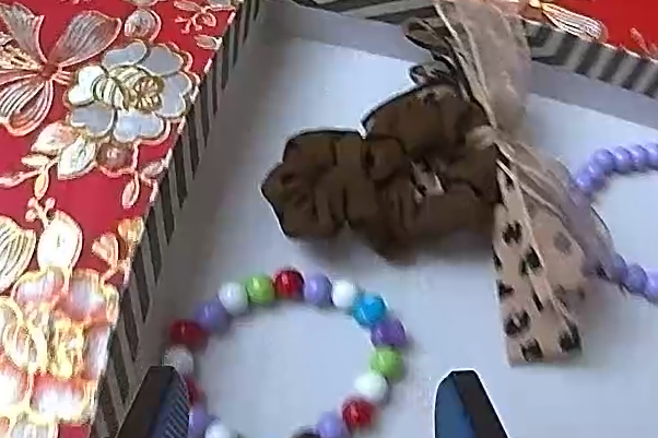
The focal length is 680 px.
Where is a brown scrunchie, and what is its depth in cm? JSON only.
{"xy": [404, 182], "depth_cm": 21.8}
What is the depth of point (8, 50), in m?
0.256
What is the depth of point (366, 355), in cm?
21.0
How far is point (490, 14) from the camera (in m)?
0.228
